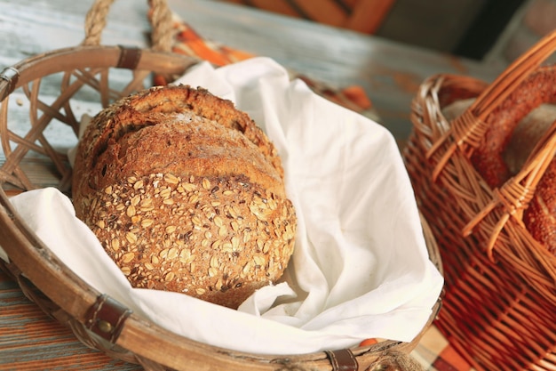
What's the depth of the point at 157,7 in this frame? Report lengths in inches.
34.1 inches
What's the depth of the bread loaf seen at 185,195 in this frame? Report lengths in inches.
26.7 inches
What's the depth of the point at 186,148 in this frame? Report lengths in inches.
27.4 inches
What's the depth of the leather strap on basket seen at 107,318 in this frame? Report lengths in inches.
22.6 inches
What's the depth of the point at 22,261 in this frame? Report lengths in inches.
23.3 inches
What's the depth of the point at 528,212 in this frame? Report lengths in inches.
30.0 inches
